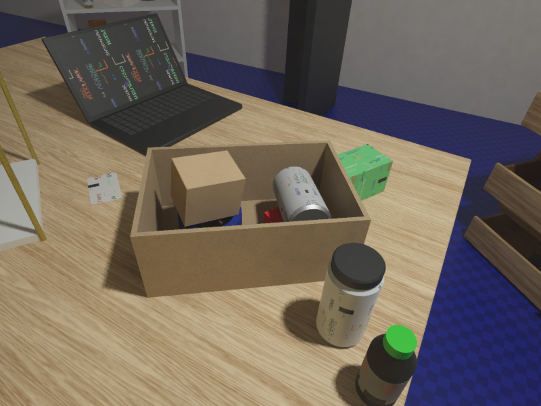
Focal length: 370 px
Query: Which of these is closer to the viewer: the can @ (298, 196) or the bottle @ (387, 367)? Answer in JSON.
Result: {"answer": "bottle"}
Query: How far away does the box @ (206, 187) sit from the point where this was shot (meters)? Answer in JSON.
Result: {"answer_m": 0.502}
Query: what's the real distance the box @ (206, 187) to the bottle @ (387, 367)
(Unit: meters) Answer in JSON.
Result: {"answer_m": 0.306}
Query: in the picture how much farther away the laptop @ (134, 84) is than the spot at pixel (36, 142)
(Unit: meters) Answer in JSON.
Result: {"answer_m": 0.133}
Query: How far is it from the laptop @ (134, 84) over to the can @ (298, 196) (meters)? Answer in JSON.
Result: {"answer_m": 0.636}
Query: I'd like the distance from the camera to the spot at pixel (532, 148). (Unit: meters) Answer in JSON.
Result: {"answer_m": 2.113}
